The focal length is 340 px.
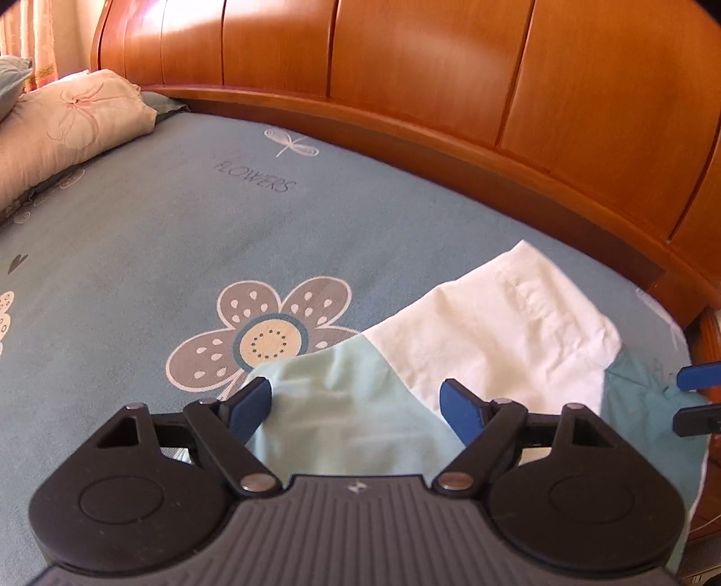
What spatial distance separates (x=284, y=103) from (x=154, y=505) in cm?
54.9

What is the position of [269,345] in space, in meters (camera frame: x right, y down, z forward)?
(-0.070, 0.030, 0.258)

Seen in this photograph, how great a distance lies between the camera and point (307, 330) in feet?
0.890

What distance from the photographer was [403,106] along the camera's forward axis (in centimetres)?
41.1

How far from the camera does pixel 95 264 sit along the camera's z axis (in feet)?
0.979

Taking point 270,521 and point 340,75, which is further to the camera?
point 340,75

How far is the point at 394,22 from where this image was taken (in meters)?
0.331

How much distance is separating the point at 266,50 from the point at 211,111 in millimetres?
203

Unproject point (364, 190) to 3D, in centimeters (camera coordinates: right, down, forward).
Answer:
(0.8, -14.8, 41.1)

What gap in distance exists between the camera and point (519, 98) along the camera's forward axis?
32.8 cm

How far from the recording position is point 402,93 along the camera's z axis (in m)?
0.401

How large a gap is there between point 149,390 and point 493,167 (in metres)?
0.435

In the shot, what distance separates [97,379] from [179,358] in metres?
0.083

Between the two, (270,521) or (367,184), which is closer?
(270,521)

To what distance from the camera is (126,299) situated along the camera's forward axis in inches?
10.69

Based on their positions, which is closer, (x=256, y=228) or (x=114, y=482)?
(x=114, y=482)

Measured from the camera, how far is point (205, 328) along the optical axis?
0.860 ft
